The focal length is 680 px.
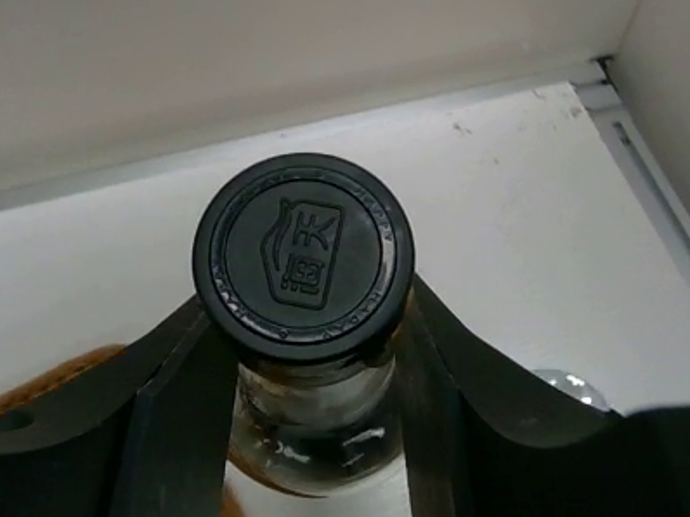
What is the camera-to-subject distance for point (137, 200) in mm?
539

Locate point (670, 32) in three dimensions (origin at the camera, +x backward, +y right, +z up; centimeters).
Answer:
(-53.4, 26.2, 18.2)

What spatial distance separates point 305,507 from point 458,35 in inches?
14.48

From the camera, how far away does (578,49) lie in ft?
1.946

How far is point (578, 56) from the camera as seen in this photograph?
60.3cm

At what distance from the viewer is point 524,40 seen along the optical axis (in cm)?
56.5

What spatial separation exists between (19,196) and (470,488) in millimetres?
559

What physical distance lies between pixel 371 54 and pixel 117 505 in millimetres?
502

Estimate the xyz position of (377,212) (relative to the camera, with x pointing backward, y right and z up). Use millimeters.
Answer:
(-106, 5, 7)

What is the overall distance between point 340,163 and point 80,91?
1.427 ft

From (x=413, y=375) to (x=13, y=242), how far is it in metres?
0.496

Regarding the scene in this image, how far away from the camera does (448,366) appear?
3.67 inches

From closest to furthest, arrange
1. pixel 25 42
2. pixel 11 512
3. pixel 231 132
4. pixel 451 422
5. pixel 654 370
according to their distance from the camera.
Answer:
pixel 11 512
pixel 451 422
pixel 25 42
pixel 654 370
pixel 231 132

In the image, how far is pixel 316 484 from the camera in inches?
6.33

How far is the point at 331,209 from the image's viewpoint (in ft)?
0.346

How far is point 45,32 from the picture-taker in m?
0.429

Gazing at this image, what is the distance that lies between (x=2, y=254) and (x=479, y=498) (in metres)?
0.535

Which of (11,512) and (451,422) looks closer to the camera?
(11,512)

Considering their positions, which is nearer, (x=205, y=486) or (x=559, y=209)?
(x=205, y=486)

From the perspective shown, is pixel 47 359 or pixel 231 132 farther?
pixel 231 132

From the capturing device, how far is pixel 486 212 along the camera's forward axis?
534 mm

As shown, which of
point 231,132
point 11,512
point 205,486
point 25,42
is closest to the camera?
point 11,512

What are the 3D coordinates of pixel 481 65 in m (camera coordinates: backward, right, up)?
(-0.578, 0.117, 0.167)
